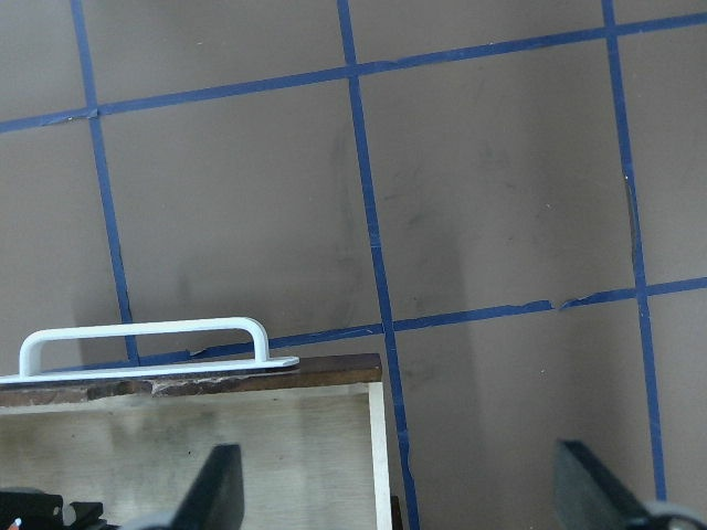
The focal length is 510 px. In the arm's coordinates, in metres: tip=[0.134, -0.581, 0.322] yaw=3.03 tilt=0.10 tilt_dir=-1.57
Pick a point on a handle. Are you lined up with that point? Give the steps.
Handle: at (30, 352)
Spot straight below the gripper: (376, 326)
Error right in the image ≈ -0.235 m
Error up in the image ≈ 0.005 m (as if seen from straight overhead; perspective puts the point's pixel below the landing spot)
Image right, in the arm's axes = (cos(yaw), sin(yaw)) = (cos(3.03), sin(3.03)) = (-0.994, 0.111)
Image up, in the arm's axes = (-sin(yaw), cos(yaw)) = (-0.111, -0.994)
Move = error right × image right + error up × image up = -0.235 × (-0.994, 0.111) + 0.005 × (-0.111, -0.994) = (0.233, -0.031) m
Goal = tip + move = (0.134, -0.581) + (0.233, -0.031) = (0.367, -0.612) m
Distance to move = √(0.233² + (-0.031)²) = 0.235 m
Lined up (within 0.02 m)? 0.235 ≥ 0.02, so no
